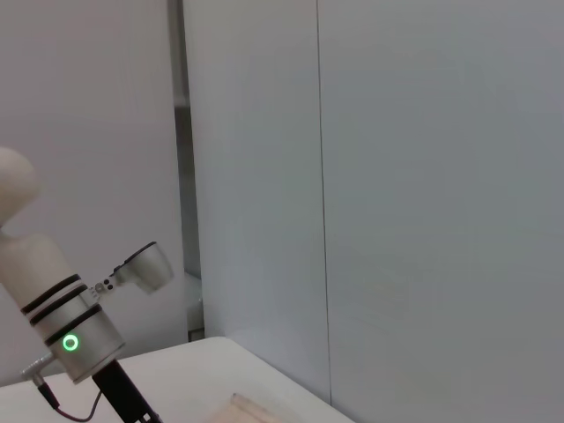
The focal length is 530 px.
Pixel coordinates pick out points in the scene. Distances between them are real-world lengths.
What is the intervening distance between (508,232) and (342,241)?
0.696 ft

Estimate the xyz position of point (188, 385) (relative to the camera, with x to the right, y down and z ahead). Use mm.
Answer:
(-137, 237, 736)

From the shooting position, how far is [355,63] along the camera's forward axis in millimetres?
563

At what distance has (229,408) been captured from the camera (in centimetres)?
66.3

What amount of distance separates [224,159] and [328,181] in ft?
0.885

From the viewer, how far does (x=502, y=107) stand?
0.424 meters

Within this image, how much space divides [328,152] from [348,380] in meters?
0.268

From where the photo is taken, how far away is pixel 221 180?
858 millimetres

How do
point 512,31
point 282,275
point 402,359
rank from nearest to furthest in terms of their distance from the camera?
point 512,31
point 402,359
point 282,275

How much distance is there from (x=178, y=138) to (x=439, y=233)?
574 mm

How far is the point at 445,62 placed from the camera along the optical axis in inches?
18.36

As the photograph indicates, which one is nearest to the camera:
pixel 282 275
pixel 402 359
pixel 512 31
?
pixel 512 31

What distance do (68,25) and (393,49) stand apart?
1.824 feet

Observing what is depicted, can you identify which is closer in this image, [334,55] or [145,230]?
[334,55]

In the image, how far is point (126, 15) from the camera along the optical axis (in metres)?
0.878

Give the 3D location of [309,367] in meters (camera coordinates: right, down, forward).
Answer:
(0.028, 0.200, 0.694)

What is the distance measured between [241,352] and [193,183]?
307mm

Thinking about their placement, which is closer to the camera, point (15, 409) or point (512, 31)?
point (512, 31)

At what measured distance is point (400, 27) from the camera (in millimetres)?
507

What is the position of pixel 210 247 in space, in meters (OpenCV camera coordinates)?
(-0.134, 0.060, 0.921)

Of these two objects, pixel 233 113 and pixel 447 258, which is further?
pixel 233 113

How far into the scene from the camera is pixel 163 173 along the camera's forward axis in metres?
0.924

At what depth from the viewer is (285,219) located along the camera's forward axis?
70.6cm
